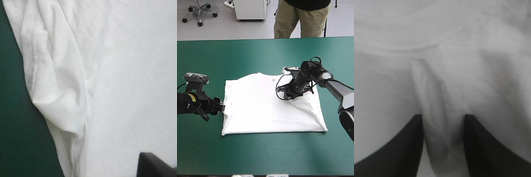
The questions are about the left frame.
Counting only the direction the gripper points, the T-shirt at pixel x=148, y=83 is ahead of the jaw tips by 19 cm.
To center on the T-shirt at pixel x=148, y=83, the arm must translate right.
